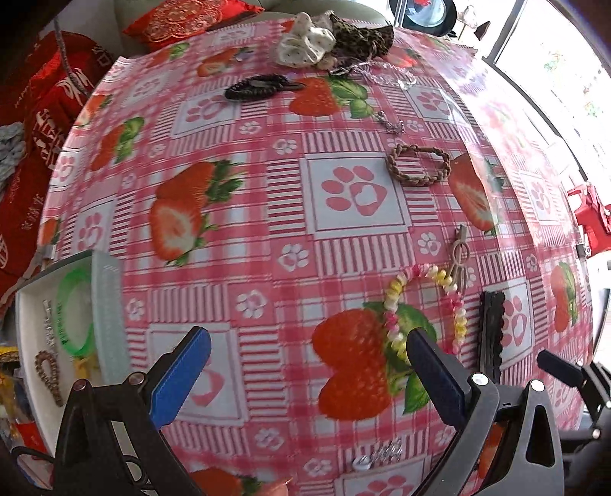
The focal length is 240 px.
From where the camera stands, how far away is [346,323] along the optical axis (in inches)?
5.62

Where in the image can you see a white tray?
(31, 305)

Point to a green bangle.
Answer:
(71, 309)

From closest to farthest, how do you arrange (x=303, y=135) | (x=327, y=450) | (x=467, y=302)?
1. (x=327, y=450)
2. (x=467, y=302)
3. (x=303, y=135)

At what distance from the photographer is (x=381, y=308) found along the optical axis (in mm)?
145

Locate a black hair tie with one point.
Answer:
(256, 87)

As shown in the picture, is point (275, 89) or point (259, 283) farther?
point (275, 89)

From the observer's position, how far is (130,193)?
0.167 metres

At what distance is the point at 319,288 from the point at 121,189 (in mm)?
209

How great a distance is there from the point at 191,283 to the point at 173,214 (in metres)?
0.059

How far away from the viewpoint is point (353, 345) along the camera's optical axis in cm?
13.9

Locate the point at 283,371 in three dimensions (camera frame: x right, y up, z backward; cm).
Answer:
(-1.5, -6.9, -13.5)

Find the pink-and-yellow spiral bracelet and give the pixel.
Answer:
[456, 301]

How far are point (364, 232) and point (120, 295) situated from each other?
0.194 metres

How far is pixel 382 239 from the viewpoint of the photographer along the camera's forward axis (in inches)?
6.15

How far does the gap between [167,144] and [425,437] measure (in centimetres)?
33.7

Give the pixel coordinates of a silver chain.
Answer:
(382,74)

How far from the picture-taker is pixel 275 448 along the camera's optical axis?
121 mm

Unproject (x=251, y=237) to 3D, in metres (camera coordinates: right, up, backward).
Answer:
(-0.038, 0.016, -0.156)

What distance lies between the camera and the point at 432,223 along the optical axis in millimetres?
160

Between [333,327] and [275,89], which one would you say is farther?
[275,89]

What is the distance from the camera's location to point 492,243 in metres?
0.156
